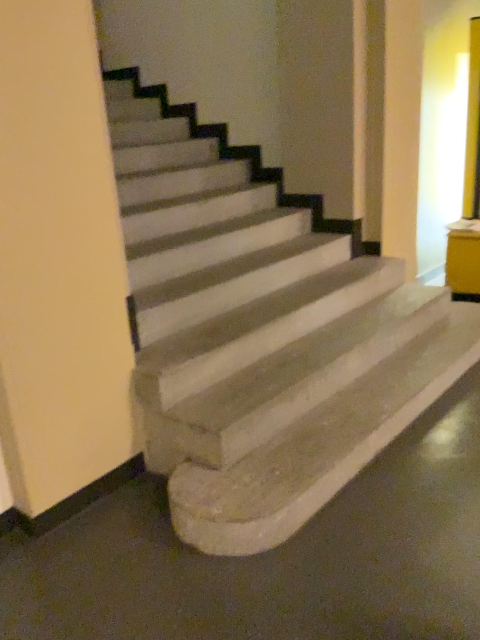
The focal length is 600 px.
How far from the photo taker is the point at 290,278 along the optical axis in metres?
3.39

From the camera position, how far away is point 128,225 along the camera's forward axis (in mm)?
3371

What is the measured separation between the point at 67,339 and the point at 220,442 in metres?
0.68

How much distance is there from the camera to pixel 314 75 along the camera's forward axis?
144 inches

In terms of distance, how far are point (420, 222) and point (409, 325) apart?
130cm

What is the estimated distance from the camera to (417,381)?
290 cm

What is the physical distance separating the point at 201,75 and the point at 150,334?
2.56 m

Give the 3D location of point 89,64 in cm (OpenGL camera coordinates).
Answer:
(-53, 91, -212)

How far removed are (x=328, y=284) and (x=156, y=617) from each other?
2235mm

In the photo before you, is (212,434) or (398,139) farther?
(398,139)

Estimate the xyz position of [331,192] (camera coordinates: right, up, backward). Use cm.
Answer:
(59, 83, -389)

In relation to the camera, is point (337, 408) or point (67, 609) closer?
point (67, 609)

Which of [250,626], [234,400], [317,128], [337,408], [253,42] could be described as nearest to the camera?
[250,626]

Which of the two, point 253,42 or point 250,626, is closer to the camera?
point 250,626

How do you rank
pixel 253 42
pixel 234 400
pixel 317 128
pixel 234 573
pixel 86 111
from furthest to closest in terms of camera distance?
pixel 253 42 → pixel 317 128 → pixel 234 400 → pixel 86 111 → pixel 234 573

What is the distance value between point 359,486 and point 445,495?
32 centimetres

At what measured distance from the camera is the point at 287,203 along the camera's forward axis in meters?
4.01

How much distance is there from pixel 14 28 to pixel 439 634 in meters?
2.15

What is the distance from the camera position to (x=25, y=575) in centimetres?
198

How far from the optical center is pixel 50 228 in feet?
6.63

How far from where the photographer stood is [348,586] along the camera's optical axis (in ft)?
6.02

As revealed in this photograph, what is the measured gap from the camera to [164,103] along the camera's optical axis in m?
4.65

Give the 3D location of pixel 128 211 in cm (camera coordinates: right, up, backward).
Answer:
(-68, 66, -362)
